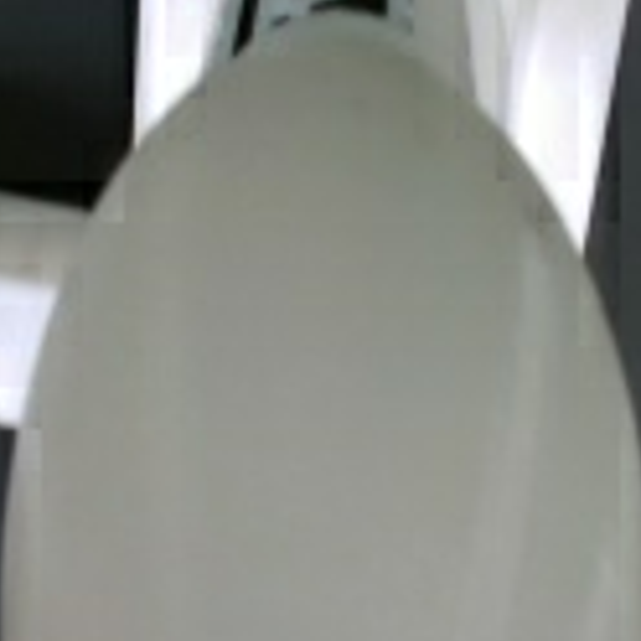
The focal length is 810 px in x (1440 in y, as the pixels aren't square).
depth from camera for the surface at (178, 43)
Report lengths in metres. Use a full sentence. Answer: Seen from the camera, the surface at (178, 43) lies at a depth of 0.188 m.
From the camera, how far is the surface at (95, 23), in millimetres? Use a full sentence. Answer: The surface at (95, 23) has a depth from the camera of 194 mm.
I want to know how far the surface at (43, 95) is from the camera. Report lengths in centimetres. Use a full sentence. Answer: The range from the camera to the surface at (43, 95) is 19.7 cm.
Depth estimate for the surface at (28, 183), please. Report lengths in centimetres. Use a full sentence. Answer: The surface at (28, 183) has a depth from the camera of 20.1 cm.
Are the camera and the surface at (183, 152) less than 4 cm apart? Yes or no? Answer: No.
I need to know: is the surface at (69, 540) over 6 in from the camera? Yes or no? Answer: No.
